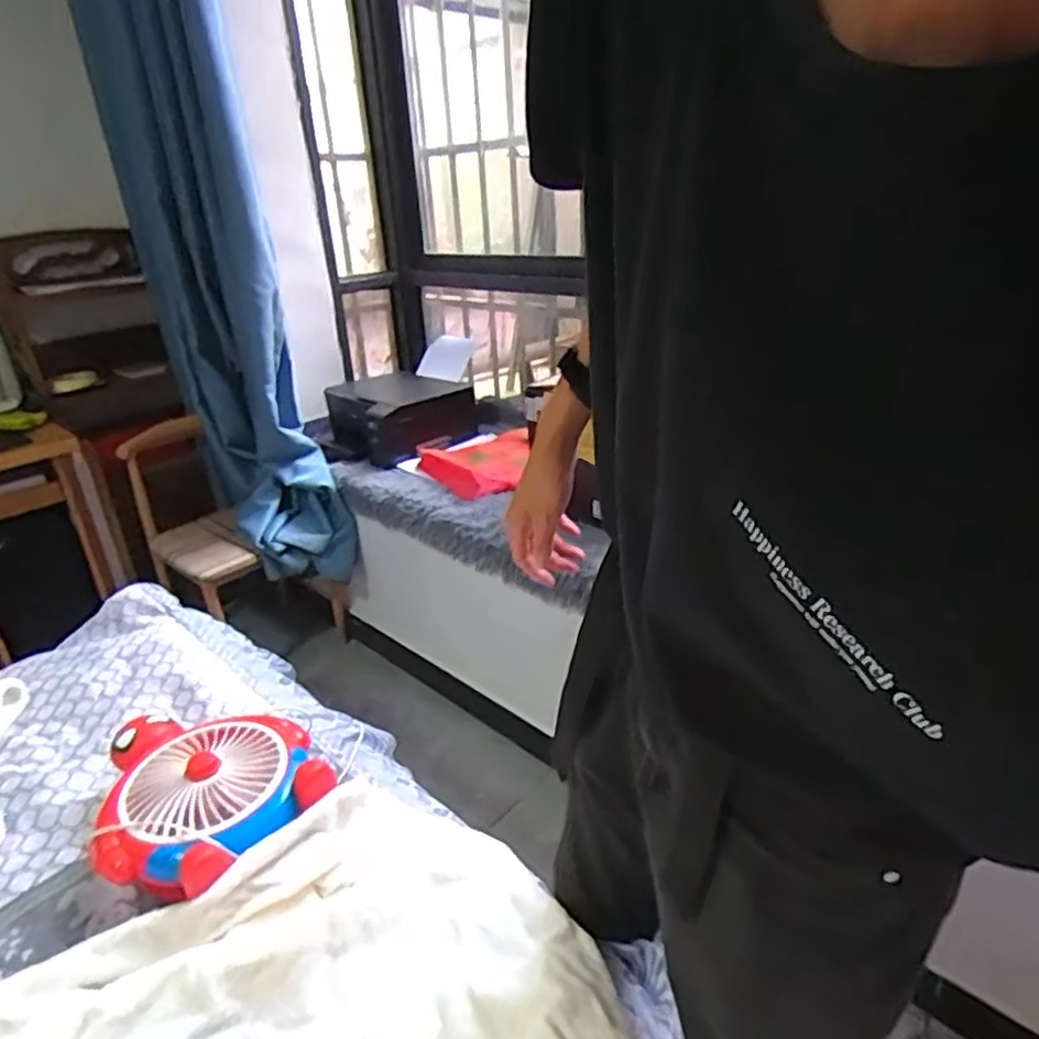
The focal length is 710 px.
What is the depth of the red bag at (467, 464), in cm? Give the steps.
Edges: (419, 469), (530, 446)
Physical size ≈ 29.8 cm
Apparent size = √((530 − 419)² + (469 − 446)²) = 113 px
Depth = focal length × physical size ÷ apparent size = 710 × 29.8 ÷ 113 = 187.2 cm
